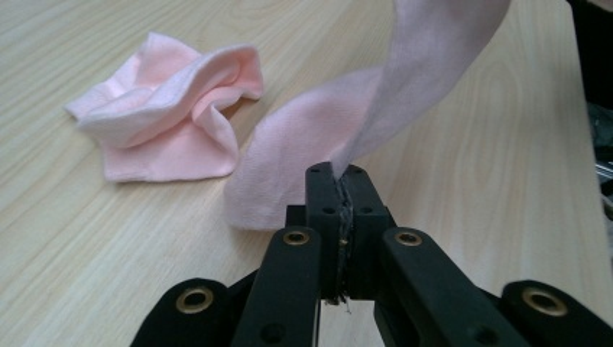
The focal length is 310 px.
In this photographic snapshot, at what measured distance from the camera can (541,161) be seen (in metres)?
0.19

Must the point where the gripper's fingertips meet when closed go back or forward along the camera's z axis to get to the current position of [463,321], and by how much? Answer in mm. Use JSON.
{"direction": "back", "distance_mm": 65}

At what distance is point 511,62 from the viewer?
243mm

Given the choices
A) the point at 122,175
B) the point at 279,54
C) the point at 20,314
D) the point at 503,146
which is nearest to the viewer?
the point at 20,314

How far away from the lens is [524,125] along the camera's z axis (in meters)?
0.20

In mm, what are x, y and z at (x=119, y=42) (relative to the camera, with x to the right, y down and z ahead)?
(-125, -87, 207)

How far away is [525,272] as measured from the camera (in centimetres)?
14.3

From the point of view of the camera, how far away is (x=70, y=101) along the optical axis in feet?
0.57

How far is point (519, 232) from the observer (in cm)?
15.5

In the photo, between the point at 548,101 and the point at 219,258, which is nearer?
the point at 219,258

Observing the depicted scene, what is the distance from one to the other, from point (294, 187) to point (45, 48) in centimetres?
19.4

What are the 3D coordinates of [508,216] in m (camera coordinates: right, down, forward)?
(0.104, 0.022, 0.160)

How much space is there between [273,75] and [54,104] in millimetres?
124

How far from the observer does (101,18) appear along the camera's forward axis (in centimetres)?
22.0

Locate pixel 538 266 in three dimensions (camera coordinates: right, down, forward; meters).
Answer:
(0.108, 0.043, 0.145)

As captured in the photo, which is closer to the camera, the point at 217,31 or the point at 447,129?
the point at 447,129

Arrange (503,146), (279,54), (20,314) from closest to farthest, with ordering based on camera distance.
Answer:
(20,314)
(503,146)
(279,54)

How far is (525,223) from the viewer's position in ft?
0.52

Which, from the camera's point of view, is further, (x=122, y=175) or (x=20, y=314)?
(x=122, y=175)

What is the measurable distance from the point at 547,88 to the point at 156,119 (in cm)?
26.2

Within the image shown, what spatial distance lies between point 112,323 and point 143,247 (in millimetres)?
29

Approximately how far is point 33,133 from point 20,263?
0.07 metres

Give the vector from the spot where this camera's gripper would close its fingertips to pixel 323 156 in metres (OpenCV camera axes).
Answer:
(-0.003, -0.014, 0.013)

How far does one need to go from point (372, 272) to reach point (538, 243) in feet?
0.41

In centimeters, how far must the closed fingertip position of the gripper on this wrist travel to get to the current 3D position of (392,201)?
5.6

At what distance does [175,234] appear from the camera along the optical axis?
0.445ft

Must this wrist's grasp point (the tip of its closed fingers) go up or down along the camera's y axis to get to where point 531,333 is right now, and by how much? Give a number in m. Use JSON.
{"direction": "down", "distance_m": 0.018}
